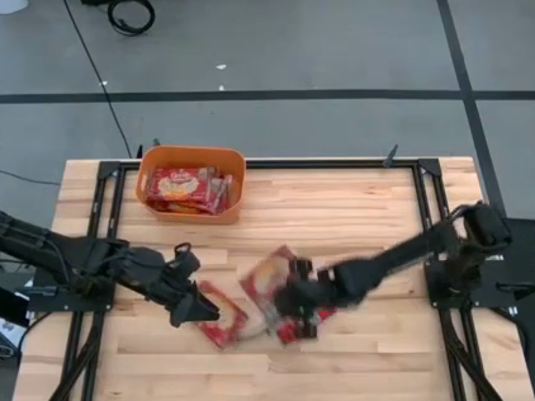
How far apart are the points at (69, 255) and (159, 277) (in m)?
0.16
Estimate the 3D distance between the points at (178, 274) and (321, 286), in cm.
27.1
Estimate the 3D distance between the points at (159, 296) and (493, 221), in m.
0.60
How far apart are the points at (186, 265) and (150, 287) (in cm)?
7.6
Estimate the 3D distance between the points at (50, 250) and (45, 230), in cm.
3.8
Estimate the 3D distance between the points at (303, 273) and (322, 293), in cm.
14.3
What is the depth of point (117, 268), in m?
0.70
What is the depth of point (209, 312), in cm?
76.7
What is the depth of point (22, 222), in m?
0.70
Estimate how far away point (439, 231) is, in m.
0.67
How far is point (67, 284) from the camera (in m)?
0.88
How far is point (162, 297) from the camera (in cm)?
74.7
